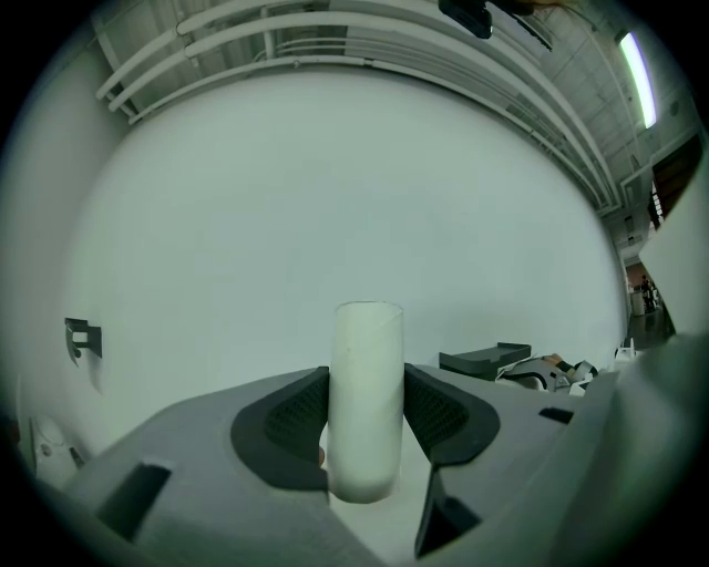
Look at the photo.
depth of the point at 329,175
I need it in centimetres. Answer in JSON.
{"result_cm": 37.0}
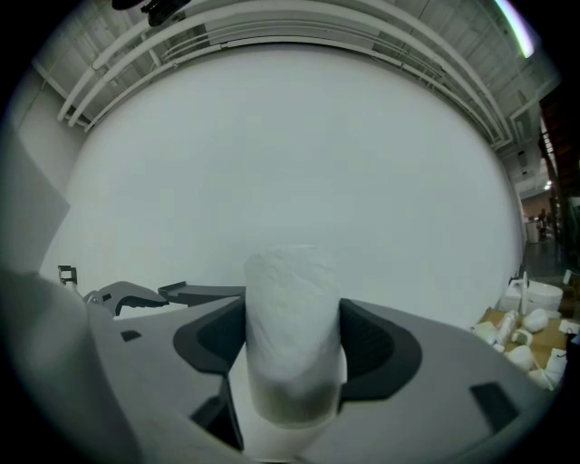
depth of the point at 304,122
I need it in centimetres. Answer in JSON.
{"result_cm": 33.2}
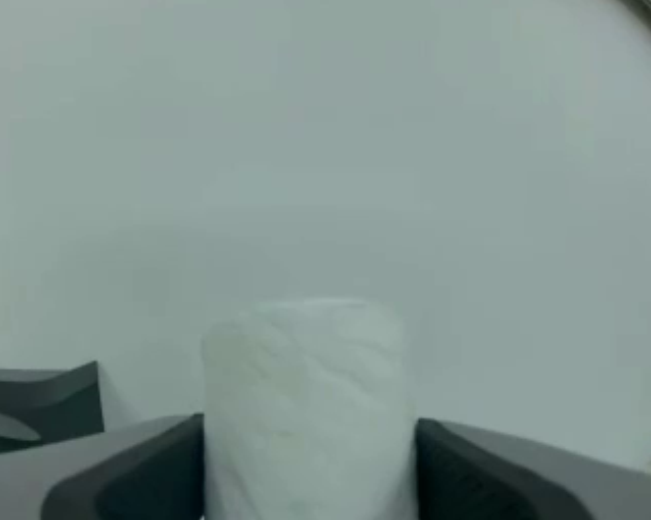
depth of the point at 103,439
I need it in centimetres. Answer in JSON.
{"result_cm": 5.6}
